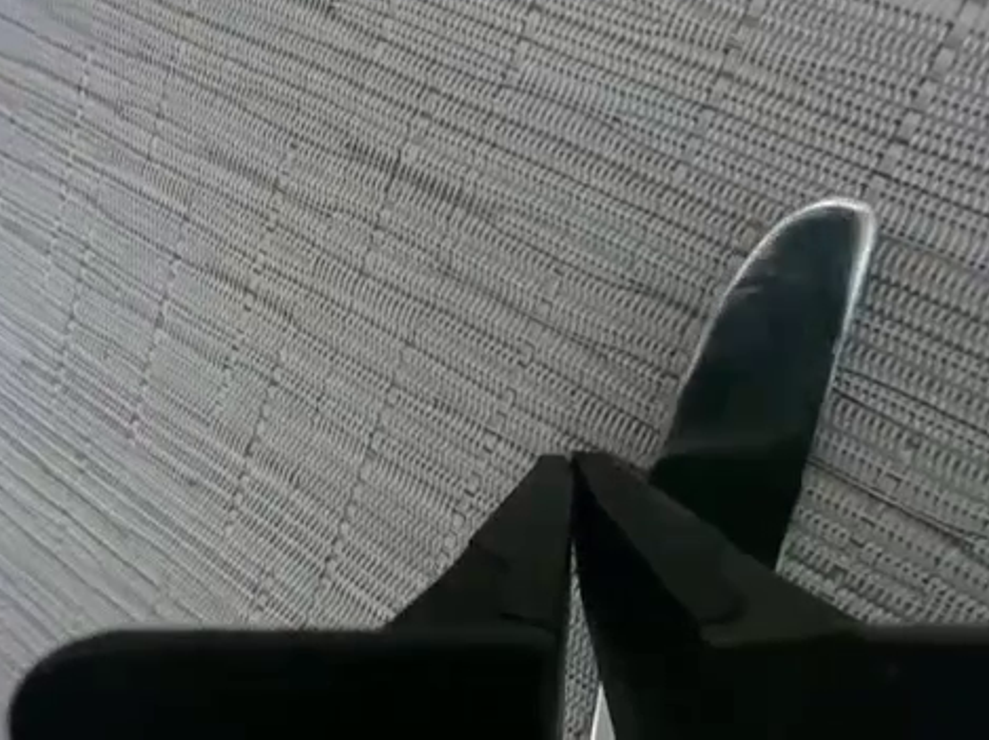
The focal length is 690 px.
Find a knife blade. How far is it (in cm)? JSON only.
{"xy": [764, 382], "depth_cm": 9.7}
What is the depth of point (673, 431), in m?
0.103
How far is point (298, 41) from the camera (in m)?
0.119
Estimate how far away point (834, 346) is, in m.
0.094
